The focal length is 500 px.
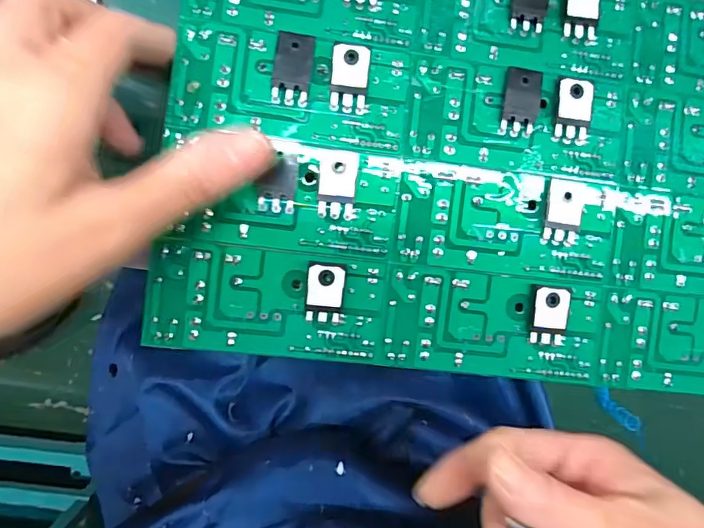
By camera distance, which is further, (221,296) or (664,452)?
(664,452)

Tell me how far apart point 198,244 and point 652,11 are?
22.1cm

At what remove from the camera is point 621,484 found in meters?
0.201

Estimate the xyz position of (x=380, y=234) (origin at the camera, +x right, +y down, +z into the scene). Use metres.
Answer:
(0.012, -0.012, 0.209)

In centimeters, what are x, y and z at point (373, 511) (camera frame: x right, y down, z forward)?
(1.2, 12.3, 26.2)

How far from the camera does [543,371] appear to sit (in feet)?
0.712

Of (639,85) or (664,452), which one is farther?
(664,452)

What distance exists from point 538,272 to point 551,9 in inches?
4.45

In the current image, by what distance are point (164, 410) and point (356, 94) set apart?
0.250 meters

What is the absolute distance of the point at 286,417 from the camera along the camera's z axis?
33.6cm

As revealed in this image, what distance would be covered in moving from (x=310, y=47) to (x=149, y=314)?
0.411 ft

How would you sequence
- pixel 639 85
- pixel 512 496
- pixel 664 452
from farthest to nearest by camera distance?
1. pixel 664 452
2. pixel 639 85
3. pixel 512 496

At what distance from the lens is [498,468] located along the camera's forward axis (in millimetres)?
187

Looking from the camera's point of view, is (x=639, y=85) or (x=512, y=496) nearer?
(x=512, y=496)

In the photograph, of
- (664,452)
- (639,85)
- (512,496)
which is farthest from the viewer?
(664,452)

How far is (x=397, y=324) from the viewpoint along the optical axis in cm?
21.4

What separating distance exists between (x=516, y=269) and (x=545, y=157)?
0.050 m

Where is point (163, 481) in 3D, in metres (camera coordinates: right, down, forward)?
(-0.127, 0.147, 0.366)

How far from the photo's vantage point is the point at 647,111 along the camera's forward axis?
20.8 cm

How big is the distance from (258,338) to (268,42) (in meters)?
0.121

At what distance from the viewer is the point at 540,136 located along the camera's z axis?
8.15 inches

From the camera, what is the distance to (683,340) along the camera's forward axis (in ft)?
0.711

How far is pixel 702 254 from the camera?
0.698 ft
